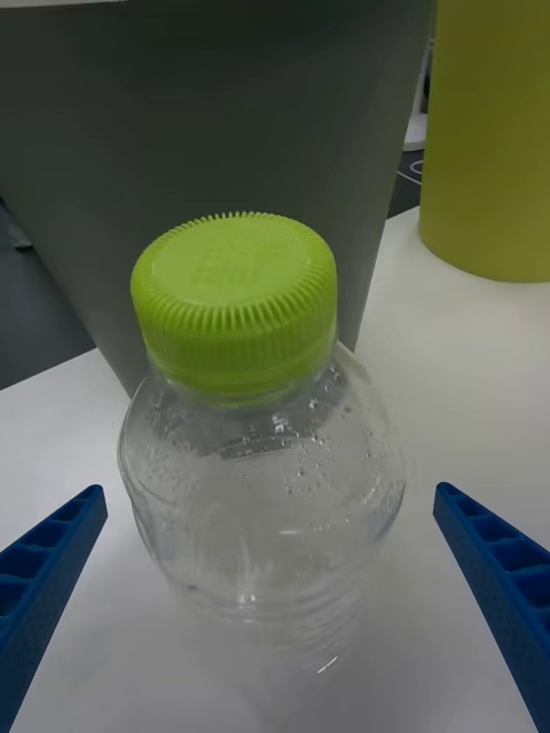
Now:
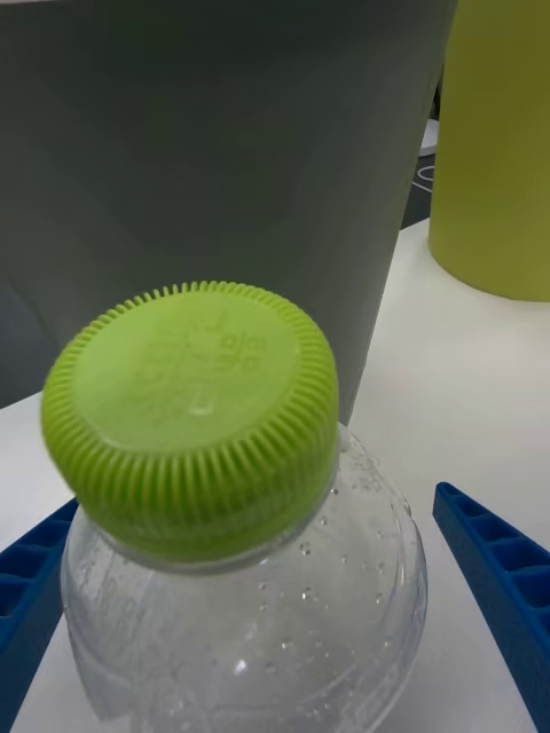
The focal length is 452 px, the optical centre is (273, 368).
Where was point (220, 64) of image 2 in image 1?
[237, 47]
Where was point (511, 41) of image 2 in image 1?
[494, 35]
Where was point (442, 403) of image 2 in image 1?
[430, 375]
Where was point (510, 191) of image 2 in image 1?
[494, 177]
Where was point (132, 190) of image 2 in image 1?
[159, 156]
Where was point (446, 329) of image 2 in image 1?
[434, 308]
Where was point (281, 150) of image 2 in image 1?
[286, 123]
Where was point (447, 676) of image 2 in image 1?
[431, 609]
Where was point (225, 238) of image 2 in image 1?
[236, 202]
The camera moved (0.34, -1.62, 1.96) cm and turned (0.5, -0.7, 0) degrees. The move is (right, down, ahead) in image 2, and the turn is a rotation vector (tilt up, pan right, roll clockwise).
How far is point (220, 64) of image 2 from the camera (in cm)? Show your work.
In image 1: (237, 47)
Lens distortion: small
Corrected for the turn = (237, 47) rotated by (-0.5, 0.7, 0) degrees = (243, 53)
Disparity in x = 243 − 220 = 23 px
Pixels from centre = 243 − 273 = -30 px
Depth = (focal length × move right − pixels from centre × move ahead) ÷ disparity = (452 × 0.34 − (-30) × 1.96) ÷ 23 = (153.68 − (-58.8)) ÷ 23 = 212.48 ÷ 23 = 9.2 cm
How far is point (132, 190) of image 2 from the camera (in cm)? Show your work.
In image 1: (159, 156)
Lens distortion: small
Corrected for the turn = (159, 156) rotated by (-0.5, 0.7, 0) degrees = (165, 161)
Disparity in x = 165 − 132 = 33 px
Pixels from centre = 165 − 273 = -108 px
Depth = (focal length × move right − pixels from centre × move ahead) ÷ disparity = (452 × 0.34 − (-108) × 1.96) ÷ 33 = (153.68 − (-211.68)) ÷ 33 = 365.36 ÷ 33 = 11.1 cm
